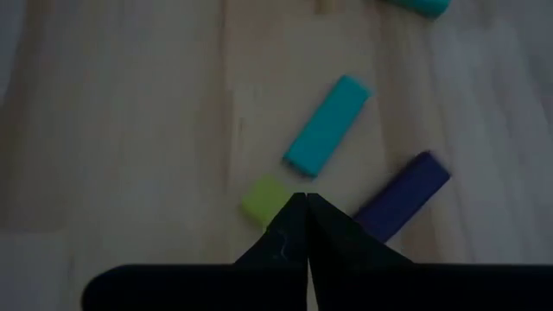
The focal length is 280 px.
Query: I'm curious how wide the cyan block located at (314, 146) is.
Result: Roughly 24 mm
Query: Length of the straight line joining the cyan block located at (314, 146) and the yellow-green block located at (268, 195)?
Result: Roughly 43 mm
